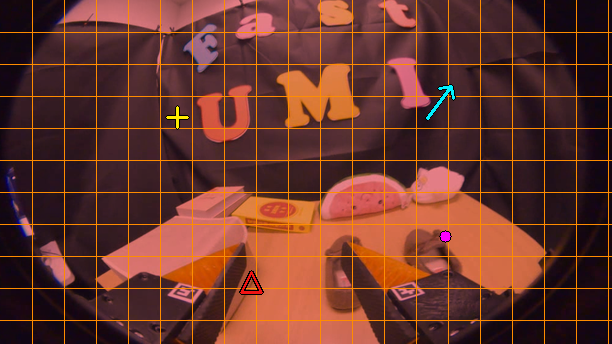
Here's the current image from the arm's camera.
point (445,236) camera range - 39.8 centimetres.
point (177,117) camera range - 94.6 centimetres.
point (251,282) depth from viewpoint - 36.4 centimetres.
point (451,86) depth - 72.4 centimetres.
